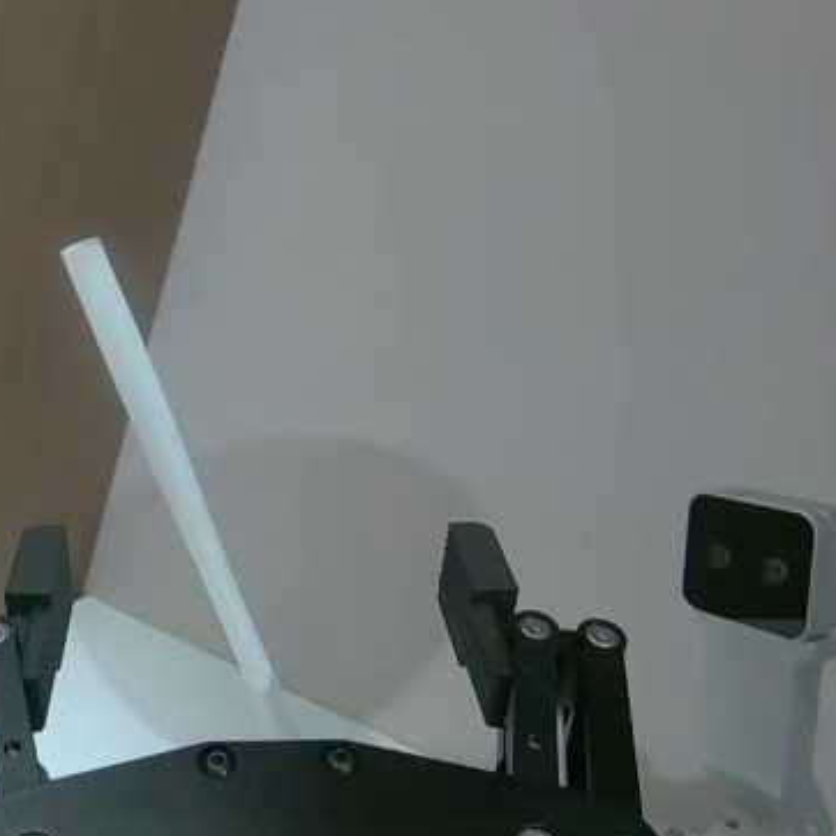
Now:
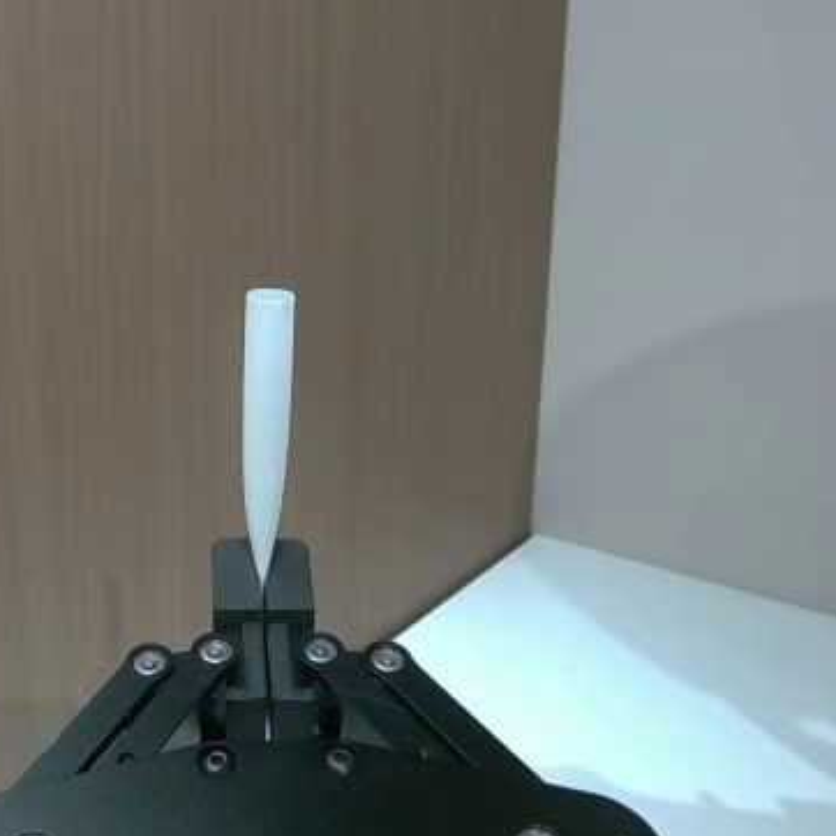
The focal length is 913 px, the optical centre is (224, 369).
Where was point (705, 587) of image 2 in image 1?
[207, 657]
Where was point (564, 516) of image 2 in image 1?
[112, 581]
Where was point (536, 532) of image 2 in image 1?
[87, 593]
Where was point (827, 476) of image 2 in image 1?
[308, 576]
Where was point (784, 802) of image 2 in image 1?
hidden
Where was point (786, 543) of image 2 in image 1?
[271, 627]
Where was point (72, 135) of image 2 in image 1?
out of view
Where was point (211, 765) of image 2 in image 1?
on the gripper
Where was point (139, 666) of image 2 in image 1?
on the gripper
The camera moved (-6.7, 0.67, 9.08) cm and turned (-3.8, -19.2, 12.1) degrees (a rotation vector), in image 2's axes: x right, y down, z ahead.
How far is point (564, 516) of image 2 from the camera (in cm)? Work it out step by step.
Match in image 1: (112, 581)
Lens distortion: small
With the camera's turn undone = (112, 581) rotated by (3.8, 19.2, -12.1) degrees = (460, 508)
Parallax in x = 460 − 564 = -104 px
Pixels from centre = 460 − 224 = 236 px
Depth = (focal length × move right − pixels from centre × move ahead) ÷ parallax = (913 × (-6.7) − 236 × 9.08) ÷ (-104) = (-6117.1 − 2142.88) ÷ (-104) = -8259.98 ÷ (-104) = 79.4 cm
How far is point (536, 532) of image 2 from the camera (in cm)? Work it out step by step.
Match in image 1: (87, 593)
Lens distortion: small
With the camera's turn undone = (87, 593) rotated by (3.8, 19.2, -12.1) degrees = (438, 523)
Parallax in x = 438 − 536 = -98 px
Pixels from centre = 438 − 224 = 214 px
Depth = (focal length × move right − pixels from centre × move ahead) ÷ parallax = (913 × (-6.7) − 214 × 9.08) ÷ (-98) = (-6117.1 − 1943.12) ÷ (-98) = -8060.22 ÷ (-98) = 82.2 cm
